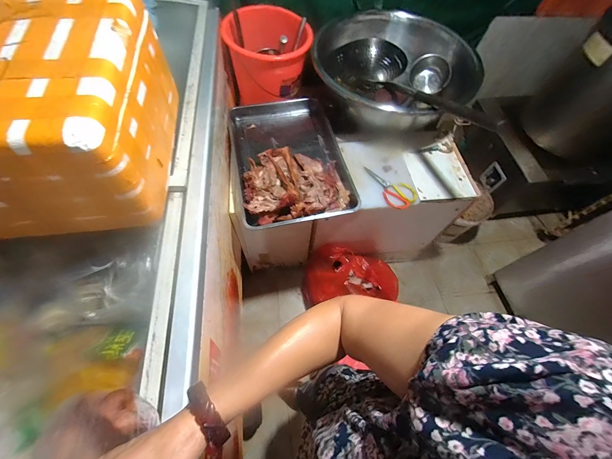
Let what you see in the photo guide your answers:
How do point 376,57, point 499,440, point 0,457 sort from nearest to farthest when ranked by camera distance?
point 499,440
point 0,457
point 376,57

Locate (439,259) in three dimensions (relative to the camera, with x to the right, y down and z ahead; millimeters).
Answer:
(837, 186, 1685)

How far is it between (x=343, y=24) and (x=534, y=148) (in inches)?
48.98

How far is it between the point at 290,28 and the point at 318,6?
164 mm

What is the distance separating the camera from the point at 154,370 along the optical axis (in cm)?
46.4

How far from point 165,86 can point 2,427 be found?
0.794 metres

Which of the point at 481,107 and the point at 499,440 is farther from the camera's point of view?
the point at 481,107

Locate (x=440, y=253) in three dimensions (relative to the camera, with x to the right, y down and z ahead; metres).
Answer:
(0.852, 0.155, 1.699)

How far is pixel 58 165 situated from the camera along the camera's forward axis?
38.0 centimetres

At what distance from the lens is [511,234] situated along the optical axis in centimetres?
181.7

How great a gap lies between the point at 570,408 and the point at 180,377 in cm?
48.4

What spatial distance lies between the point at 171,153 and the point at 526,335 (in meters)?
0.708

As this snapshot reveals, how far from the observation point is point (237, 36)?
118.6cm

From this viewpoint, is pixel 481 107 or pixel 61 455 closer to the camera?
pixel 61 455

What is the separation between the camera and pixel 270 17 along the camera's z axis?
1123 millimetres

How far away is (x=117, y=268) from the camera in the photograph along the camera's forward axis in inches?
23.32

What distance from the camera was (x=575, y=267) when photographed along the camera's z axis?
1174mm

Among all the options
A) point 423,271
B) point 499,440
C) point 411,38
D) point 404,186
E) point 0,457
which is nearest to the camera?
point 499,440

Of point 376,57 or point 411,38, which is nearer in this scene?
point 411,38

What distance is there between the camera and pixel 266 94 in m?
1.158

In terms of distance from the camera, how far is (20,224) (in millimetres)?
499

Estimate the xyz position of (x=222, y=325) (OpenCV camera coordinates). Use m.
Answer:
(-0.230, 0.264, 0.732)

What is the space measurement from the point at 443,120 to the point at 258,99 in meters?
1.397
